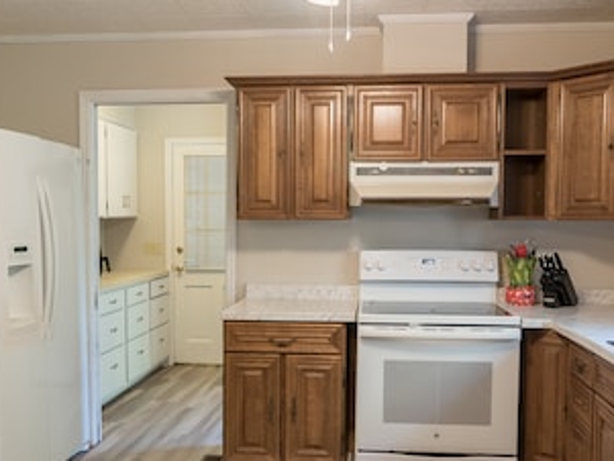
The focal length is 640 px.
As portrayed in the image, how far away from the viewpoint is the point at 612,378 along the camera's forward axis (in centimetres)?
214

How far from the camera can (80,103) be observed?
13.7 feet

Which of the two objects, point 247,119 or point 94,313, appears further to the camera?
point 94,313

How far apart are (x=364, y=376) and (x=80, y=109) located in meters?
2.38

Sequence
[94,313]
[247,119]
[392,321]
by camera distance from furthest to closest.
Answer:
[94,313]
[247,119]
[392,321]

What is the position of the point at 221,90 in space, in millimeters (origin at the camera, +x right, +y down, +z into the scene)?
(-458, -787, 3954)

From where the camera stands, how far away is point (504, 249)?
351 cm

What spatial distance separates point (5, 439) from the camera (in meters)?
3.14

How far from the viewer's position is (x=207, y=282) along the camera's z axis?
20.0ft

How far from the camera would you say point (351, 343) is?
327 cm

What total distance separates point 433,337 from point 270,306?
958 millimetres

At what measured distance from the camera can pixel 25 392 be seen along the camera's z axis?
130 inches

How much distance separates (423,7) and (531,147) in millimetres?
926

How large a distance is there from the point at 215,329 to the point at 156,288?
643 mm

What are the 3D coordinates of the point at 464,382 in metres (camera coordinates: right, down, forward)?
(0.74, 0.72, 2.89)

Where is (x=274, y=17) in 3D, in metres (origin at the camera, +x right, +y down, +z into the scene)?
(-0.14, -1.13, 3.67)

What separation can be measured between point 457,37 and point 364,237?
1204mm

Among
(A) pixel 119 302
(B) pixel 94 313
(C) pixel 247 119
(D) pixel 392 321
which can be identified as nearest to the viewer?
(D) pixel 392 321

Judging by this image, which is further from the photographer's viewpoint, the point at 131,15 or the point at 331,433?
the point at 131,15

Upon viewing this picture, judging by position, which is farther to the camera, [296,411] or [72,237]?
[72,237]

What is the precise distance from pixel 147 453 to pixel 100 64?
2.30m

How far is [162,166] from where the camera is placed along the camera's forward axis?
243 inches

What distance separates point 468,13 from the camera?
3.42 meters
